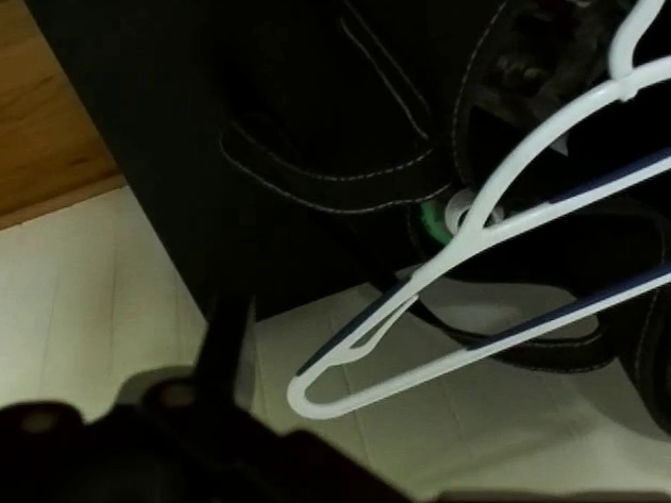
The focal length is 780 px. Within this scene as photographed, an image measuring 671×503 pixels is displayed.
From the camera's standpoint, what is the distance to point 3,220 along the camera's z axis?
3.876 ft

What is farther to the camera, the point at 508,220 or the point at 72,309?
the point at 72,309

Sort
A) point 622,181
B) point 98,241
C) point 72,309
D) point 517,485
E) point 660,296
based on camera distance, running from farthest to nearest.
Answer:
1. point 98,241
2. point 72,309
3. point 517,485
4. point 660,296
5. point 622,181

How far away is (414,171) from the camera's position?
400 mm

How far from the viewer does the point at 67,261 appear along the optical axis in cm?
105.8

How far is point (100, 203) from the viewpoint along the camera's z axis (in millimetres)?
1150

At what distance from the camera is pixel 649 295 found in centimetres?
46.4

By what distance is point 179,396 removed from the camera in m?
0.11

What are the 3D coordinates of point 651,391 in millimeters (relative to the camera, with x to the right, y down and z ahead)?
(196, 87, 492)

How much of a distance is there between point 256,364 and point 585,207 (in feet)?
1.50

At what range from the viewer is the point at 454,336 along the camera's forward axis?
0.56 m

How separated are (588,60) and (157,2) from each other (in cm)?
33.5

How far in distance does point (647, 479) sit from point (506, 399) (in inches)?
5.10

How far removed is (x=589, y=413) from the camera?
0.66m

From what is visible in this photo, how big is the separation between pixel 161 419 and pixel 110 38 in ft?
1.81

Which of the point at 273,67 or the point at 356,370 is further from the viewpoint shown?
the point at 356,370

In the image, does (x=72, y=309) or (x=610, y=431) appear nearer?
(x=610, y=431)

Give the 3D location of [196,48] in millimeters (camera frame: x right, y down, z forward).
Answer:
(-112, -163, 619)

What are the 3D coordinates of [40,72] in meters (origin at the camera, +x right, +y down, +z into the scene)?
(-0.409, -0.248, 1.066)

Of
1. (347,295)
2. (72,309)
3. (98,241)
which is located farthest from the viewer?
(98,241)

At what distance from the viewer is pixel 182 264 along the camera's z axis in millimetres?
747

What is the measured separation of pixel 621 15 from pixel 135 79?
0.41 meters

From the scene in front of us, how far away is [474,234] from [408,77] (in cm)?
11.0
